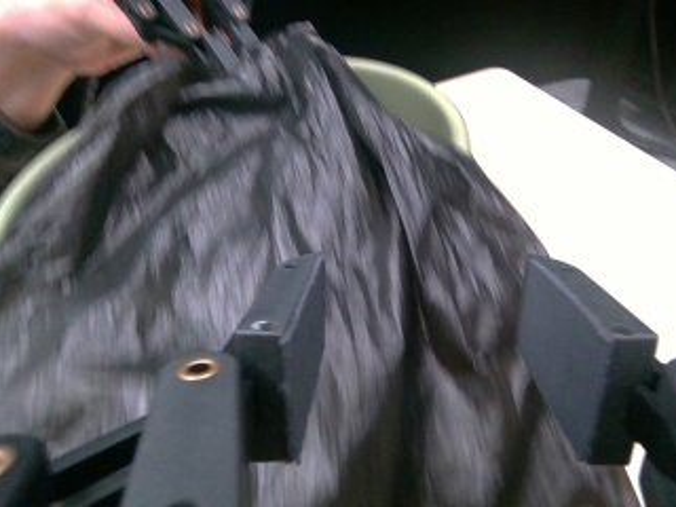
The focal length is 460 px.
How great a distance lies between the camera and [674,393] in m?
0.06

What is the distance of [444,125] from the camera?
0.23m

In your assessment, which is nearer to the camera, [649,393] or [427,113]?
[649,393]

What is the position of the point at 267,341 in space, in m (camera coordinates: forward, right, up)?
(0.072, -0.011, -0.013)

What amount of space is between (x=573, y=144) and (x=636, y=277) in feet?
0.67

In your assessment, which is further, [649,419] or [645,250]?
[645,250]

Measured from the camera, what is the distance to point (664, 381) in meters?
0.06

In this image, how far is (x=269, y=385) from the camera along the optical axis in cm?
7.3

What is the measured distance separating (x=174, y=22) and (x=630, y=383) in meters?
0.26

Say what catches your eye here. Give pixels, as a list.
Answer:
- bag (195, 212)

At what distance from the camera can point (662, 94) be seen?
53.73 inches

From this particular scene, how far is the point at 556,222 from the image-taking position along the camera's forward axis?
1.380 feet

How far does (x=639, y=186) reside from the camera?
17.27 inches

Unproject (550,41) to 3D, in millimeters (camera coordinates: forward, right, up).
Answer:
(1333, 644, 645)

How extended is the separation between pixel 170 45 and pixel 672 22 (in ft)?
5.12

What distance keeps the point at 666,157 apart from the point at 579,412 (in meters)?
1.76

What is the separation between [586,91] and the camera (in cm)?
149.8

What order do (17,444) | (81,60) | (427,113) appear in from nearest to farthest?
(17,444) → (427,113) → (81,60)
